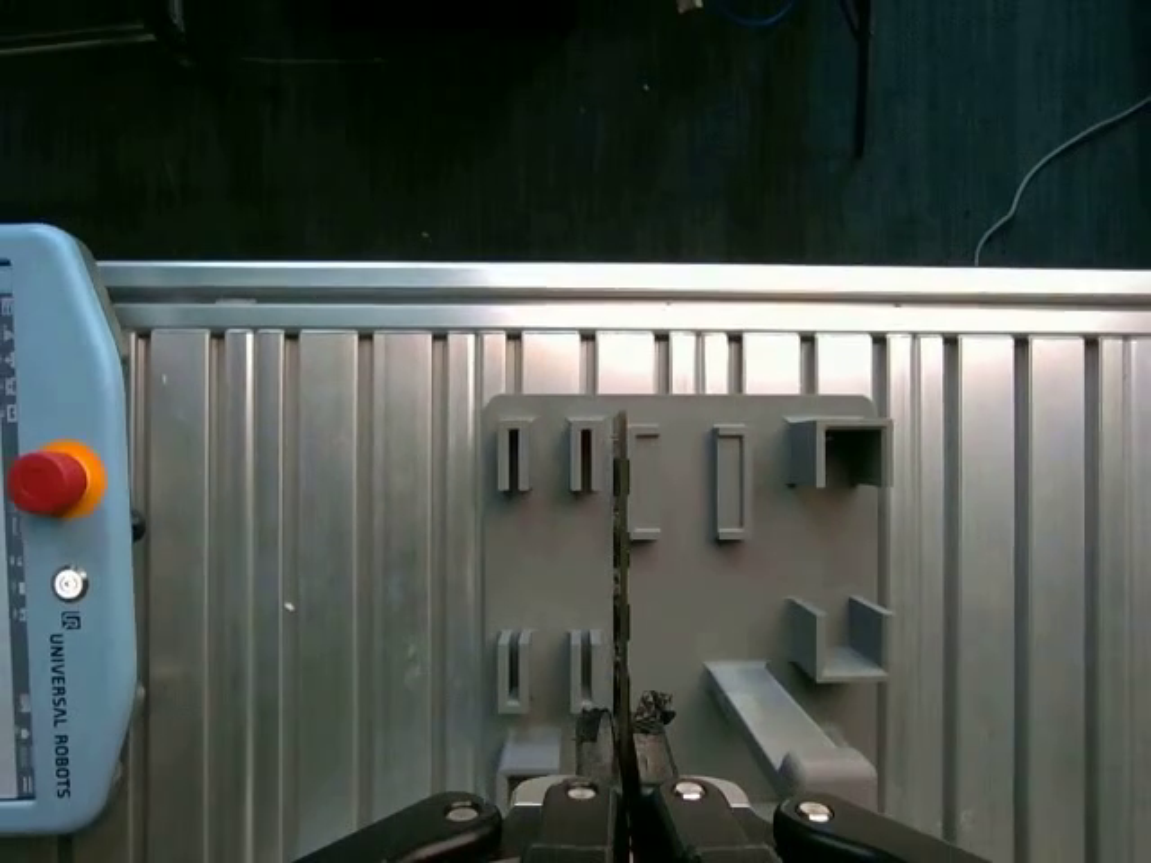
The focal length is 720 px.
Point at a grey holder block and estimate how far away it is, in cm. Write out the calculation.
Position in the image: (824, 457)
Edge pixels: (790, 453), (891, 453)
Apparent size = 891 - 790 = 101 px
Physical size: about 4.8 cm
Distance from the camera = focal length * physical size / apparent size = 720 * 4.8 / 101 = 34.2 cm
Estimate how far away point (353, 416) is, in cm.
37.8
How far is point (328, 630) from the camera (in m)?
0.377
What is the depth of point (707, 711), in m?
0.375
